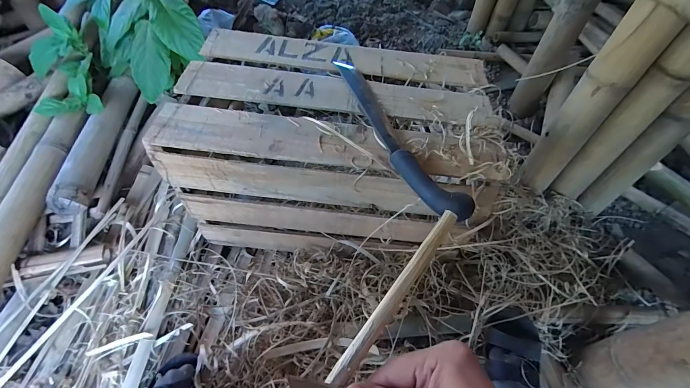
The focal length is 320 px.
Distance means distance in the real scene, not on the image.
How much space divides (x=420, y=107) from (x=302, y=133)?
0.223 m

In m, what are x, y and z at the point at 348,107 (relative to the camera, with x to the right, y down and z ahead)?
(0.005, -0.158, 0.575)

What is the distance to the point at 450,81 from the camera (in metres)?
0.642

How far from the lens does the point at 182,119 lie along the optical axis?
1.760ft

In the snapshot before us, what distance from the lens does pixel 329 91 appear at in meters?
0.593

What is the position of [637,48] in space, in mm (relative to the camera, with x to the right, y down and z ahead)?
(494, -245, 535)

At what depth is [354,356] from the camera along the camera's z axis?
212 millimetres

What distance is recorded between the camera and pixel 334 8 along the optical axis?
4.718 ft

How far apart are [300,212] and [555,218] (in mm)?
603

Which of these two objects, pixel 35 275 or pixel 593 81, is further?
pixel 35 275

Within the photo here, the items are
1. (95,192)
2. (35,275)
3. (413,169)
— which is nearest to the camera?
(413,169)

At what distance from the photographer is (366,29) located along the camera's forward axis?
138.5cm

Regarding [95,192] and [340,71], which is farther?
[95,192]

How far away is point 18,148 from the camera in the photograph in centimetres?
78.8

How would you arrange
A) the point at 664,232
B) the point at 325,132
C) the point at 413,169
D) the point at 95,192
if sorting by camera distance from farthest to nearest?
the point at 664,232 > the point at 95,192 > the point at 325,132 > the point at 413,169

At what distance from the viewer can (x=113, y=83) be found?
0.958 metres

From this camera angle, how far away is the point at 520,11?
1.321 m

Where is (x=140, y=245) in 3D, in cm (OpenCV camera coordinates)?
(-49.7, 12.5, 77.0)

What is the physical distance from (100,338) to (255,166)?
0.519 meters

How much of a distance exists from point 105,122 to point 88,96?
0.095 metres

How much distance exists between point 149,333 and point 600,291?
958 millimetres

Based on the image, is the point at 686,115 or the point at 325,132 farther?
the point at 686,115

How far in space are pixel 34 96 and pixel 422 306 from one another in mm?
1187
